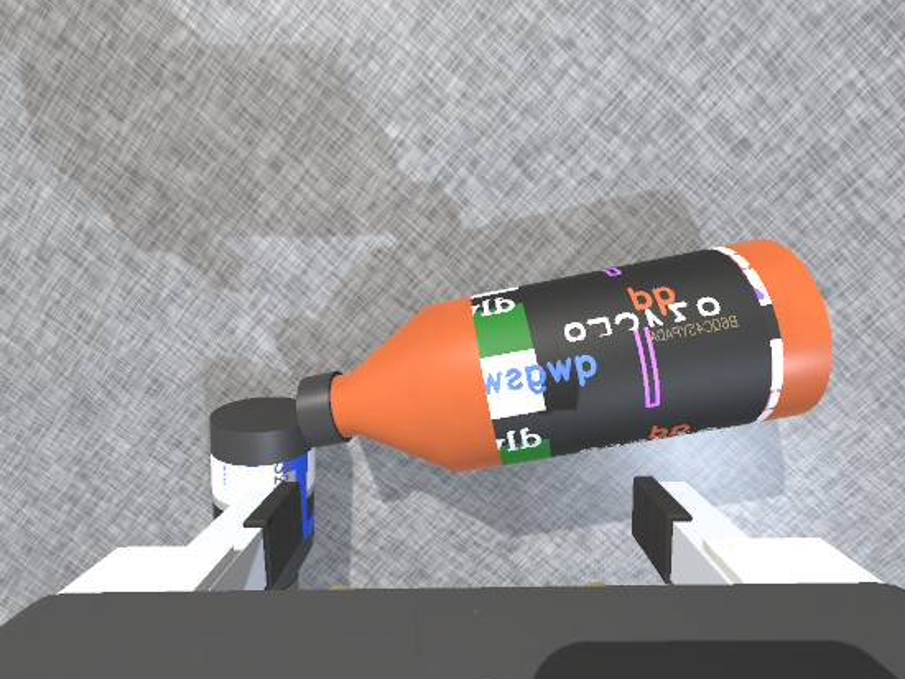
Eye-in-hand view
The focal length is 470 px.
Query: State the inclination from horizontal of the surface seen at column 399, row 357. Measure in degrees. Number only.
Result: 54
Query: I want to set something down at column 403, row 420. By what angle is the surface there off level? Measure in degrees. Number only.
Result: 30
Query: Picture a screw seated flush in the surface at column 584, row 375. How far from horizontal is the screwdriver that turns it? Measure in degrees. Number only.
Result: 81
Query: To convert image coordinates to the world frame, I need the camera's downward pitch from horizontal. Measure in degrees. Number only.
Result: 78
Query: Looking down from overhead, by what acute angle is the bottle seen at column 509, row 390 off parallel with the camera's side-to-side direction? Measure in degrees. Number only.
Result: 12
